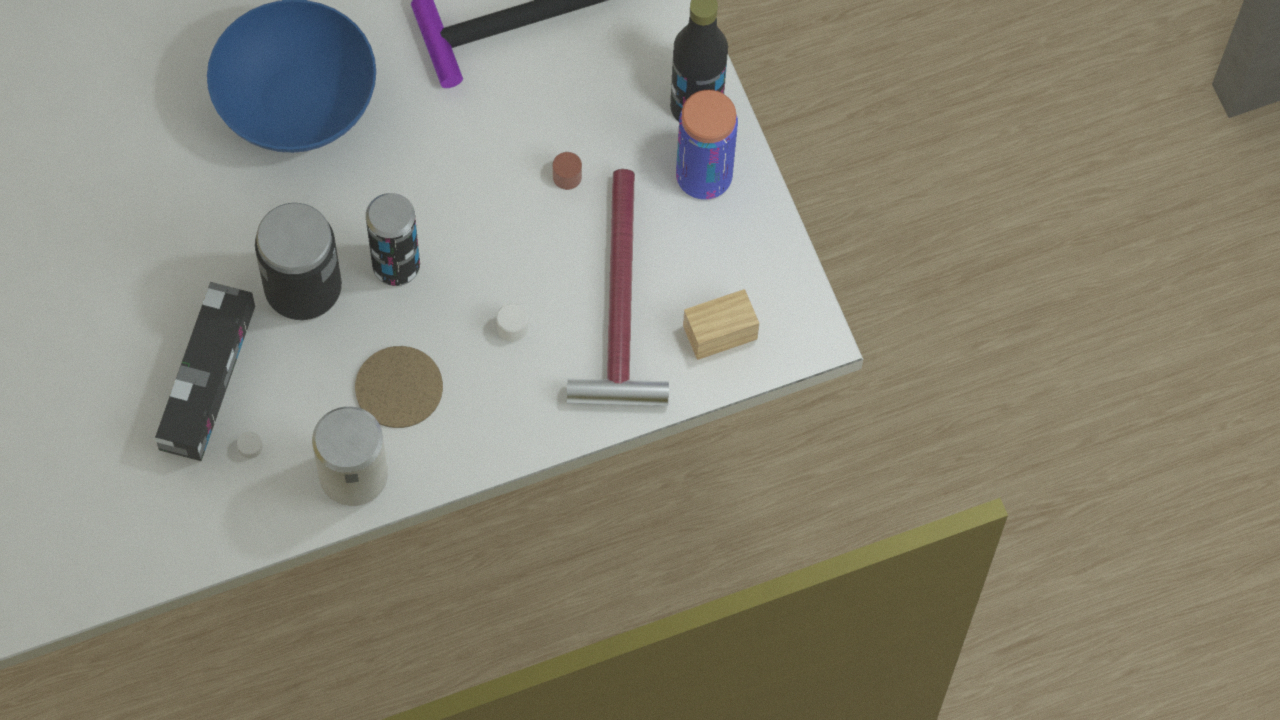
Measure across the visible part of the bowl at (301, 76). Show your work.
Real size ≈ 18.7 cm
Opposite edges: (207, 76), (375, 76)
Size in pixels = 375 - 207 = 168 px
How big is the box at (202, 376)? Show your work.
Real size ≈ 19.6 cm
Opposite edges: (176, 454), (234, 288)
Size in pixels = √((234 - 176)² + (454 - 288)²) = 176 px
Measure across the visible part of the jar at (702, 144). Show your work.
Real size ≈ 6.2 cm
Opposite edges: (678, 142), (735, 147)
Size in pixels = √((735 - 678)² + (147 - 142)²) = 57 px
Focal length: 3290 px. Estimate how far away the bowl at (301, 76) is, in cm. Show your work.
Depth = focal length × real size / size in pixels = 3290 × 18.7 / 168 = 366.2 cm
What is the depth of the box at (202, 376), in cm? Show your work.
Depth = focal length × real size / size in pixels = 3290 × 19.6 / 176 = 366.4 cm
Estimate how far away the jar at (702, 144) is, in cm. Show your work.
Depth = focal length × real size / size in pixels = 3290 × 6.2 / 57 = 357.9 cm
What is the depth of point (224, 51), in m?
3.682
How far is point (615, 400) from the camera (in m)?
3.551
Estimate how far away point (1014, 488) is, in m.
4.501
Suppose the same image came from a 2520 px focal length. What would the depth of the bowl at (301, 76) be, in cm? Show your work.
Depth = focal length × real size / size in pixels = 2520 × 18.7 / 168 = 280.5 cm
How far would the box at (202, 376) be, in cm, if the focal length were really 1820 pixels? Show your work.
Depth = focal length × real size / size in pixels = 1820 × 19.6 / 176 = 202.7 cm
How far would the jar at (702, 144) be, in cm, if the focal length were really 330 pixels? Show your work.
Depth = focal length × real size / size in pixels = 330 × 6.2 / 57 = 35.9 cm
